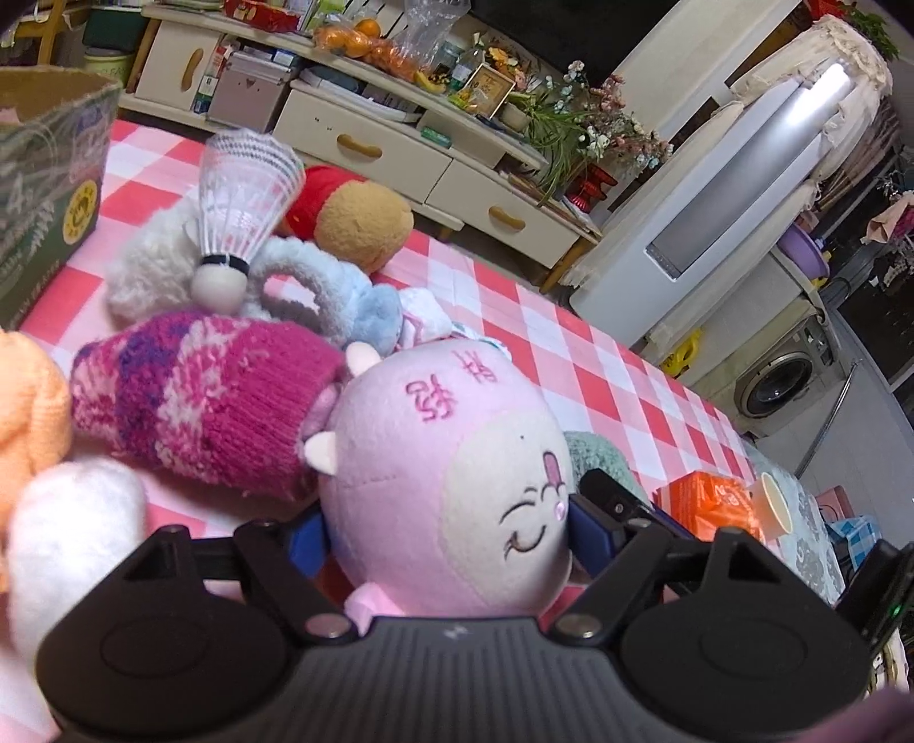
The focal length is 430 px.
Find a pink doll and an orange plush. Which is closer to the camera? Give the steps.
Pink doll: pixel (443, 458), depth ≈ 9.8 cm
Orange plush: pixel (353, 218), depth ≈ 23.3 cm
Compare the depths: 9.8 < 23.3
Closer to the camera: pink doll
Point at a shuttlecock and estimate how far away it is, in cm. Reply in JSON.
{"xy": [252, 176], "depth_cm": 14.7}
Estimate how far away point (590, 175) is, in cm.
131.1
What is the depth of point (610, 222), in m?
1.312
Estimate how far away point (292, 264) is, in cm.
17.3
